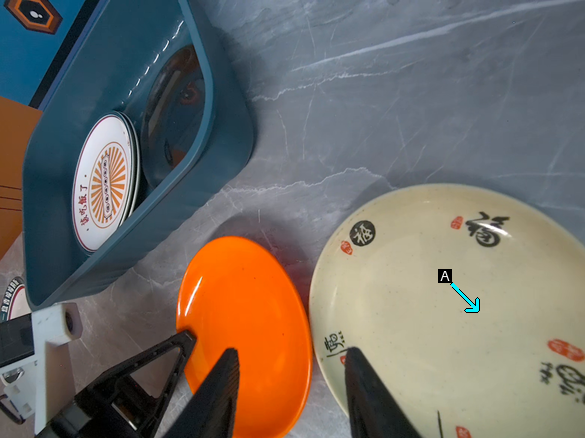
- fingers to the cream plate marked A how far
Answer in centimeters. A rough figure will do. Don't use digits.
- twelve centimetres
